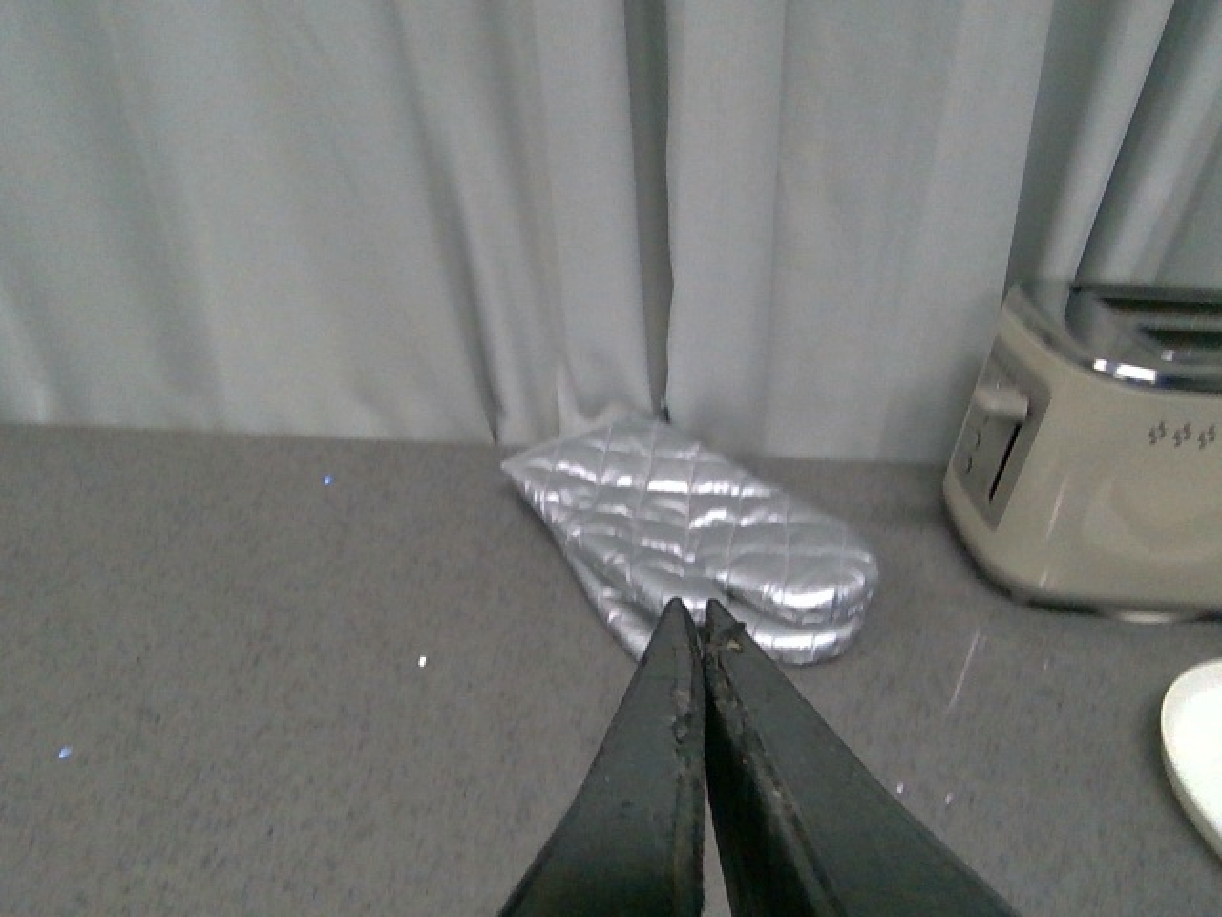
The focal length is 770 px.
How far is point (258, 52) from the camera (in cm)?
51.4
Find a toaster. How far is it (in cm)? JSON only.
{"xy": [1083, 472], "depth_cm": 45.2}
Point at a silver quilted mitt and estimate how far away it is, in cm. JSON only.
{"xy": [655, 520], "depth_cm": 53.9}
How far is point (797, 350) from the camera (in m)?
0.620
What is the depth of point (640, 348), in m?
0.623
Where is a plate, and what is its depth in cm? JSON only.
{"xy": [1194, 698], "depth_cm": 43.8}
